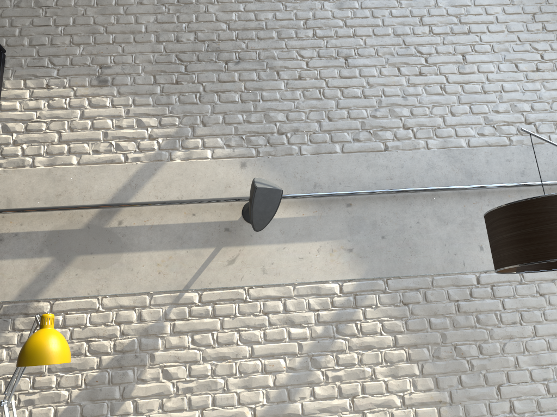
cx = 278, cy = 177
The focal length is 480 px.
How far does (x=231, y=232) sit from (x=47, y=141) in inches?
50.1

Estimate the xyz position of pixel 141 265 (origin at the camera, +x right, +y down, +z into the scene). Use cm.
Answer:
(-78, 50, 275)

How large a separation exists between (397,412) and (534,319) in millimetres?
966

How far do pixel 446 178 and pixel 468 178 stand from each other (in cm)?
14

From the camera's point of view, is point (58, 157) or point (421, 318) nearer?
point (421, 318)

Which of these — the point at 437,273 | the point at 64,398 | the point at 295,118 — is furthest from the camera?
the point at 295,118

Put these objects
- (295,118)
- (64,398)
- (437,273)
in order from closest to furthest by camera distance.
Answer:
(64,398), (437,273), (295,118)

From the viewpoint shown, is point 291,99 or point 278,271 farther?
point 291,99

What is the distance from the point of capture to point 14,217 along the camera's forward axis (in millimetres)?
2802

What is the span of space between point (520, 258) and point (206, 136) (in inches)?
73.9

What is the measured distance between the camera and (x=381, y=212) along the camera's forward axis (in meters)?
2.92

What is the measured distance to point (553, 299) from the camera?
111 inches

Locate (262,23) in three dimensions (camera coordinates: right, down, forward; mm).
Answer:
(-110, -1054, 3295)

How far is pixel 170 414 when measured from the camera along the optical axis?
2528 millimetres

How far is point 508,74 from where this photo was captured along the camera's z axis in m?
3.27

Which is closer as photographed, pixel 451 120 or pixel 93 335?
pixel 93 335

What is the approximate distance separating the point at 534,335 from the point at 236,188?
192cm

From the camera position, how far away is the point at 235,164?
2.97 metres

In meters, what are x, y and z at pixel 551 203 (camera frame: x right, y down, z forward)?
(1.12, 0.11, 1.98)

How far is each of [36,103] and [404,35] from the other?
2.48 m

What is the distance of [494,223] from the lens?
218 centimetres

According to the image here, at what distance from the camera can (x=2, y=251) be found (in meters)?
2.74

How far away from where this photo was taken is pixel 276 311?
2.71 metres
